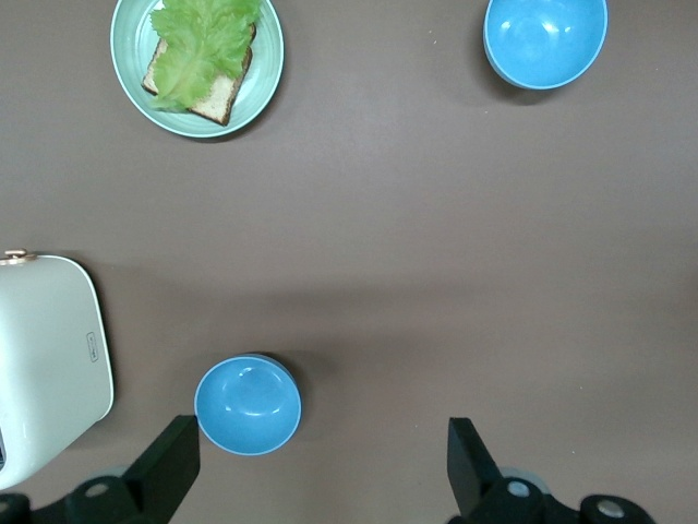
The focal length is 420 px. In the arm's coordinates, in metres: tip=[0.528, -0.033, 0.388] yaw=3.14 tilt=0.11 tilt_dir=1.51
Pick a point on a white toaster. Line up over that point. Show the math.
White toaster: pixel (44, 361)
Spot straight below the gripper: (346, 254)
Gap right in the image ≈ -0.323 m
Gap up in the image ≈ -0.088 m
Image right, in the arm's axes = (cos(yaw), sin(yaw)) = (cos(3.14), sin(3.14)) = (-1.000, 0.002)
Image up, in the arm's axes = (-sin(yaw), cos(yaw)) = (-0.002, -1.000)
Move = gap right · image right + gap up · image up = -0.323 · (-1.000, 0.002) + (-0.088) · (-0.002, -1.000) = (0.323, 0.087) m
Target = tip + move = (0.528, -0.033) + (0.323, 0.087) = (0.851, 0.054) m
Length of the move = √(0.323² + 0.087²) = 0.335 m
Lined up before moving (within 0.02 m)? 0.335 ≥ 0.02, so no
